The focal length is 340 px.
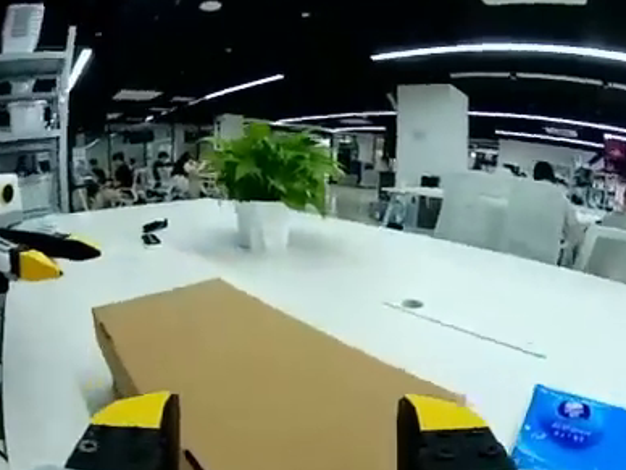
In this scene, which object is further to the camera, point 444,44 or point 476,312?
point 444,44

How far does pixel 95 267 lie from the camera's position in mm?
661

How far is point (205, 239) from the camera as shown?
3.157 feet

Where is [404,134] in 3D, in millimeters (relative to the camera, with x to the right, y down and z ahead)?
(1379, -1486, 4802)

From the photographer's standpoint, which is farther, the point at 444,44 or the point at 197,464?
the point at 444,44

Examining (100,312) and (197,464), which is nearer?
(197,464)

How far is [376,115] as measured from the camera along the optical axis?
16.558 feet

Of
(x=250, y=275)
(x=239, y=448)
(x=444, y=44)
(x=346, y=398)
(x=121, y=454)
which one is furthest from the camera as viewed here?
(x=444, y=44)

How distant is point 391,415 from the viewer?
0.17 metres

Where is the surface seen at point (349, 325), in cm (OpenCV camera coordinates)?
(5.5, 13.3, 48.9)

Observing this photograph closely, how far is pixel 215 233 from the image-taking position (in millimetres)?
1063

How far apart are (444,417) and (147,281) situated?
634 millimetres

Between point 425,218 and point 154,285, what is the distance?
379.6 centimetres

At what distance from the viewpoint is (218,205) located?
1.69 metres

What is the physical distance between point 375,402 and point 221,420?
0.09 metres

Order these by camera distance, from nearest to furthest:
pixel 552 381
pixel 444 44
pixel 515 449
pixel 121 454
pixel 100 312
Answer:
pixel 121 454
pixel 515 449
pixel 100 312
pixel 552 381
pixel 444 44

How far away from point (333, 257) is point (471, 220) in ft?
1.88

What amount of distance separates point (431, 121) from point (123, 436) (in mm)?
5226

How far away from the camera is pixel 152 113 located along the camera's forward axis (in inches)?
202.35

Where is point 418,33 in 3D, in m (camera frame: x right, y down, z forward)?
(1.231, -2.237, 3.179)

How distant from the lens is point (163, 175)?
5.08 metres

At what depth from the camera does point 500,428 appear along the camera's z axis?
26.1 centimetres

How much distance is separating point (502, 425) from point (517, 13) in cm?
347.7
